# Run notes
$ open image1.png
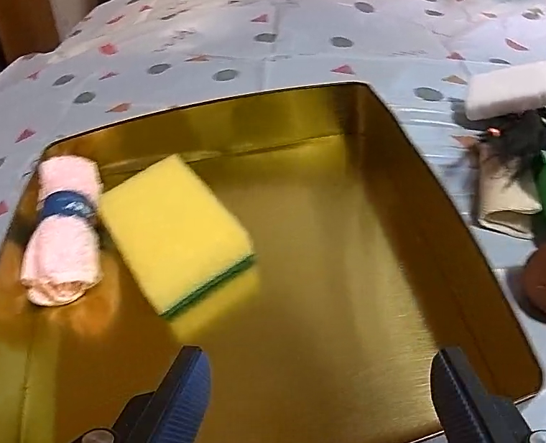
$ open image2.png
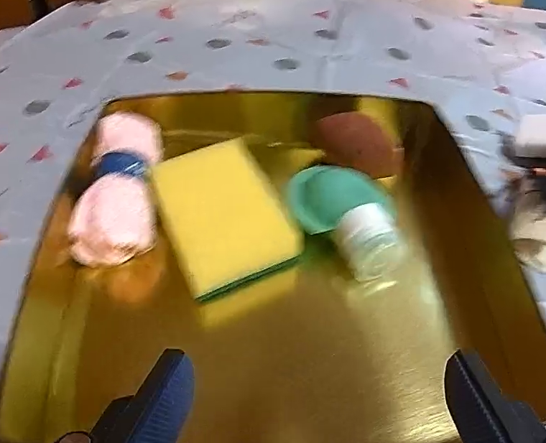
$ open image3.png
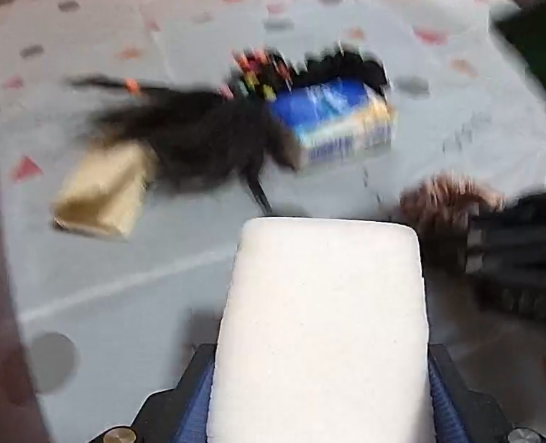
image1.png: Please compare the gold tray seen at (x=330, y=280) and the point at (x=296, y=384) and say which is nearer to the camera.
The point at (x=296, y=384), by the look of it.
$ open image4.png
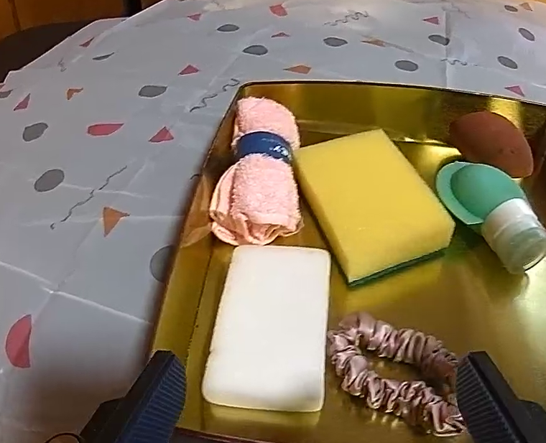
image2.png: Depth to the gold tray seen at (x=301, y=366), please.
Approximately 240 millimetres.
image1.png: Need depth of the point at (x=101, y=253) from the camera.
306 millimetres, roughly.
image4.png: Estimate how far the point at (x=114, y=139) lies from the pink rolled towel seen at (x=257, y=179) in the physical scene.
I'd say 184 millimetres.
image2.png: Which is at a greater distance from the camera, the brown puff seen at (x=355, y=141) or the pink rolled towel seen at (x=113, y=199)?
The farther one is the brown puff.
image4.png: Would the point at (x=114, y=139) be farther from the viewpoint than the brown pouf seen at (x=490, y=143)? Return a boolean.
True
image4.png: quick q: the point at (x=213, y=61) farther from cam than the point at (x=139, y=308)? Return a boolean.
True
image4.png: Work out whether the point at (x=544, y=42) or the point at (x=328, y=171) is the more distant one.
That would be the point at (x=544, y=42).
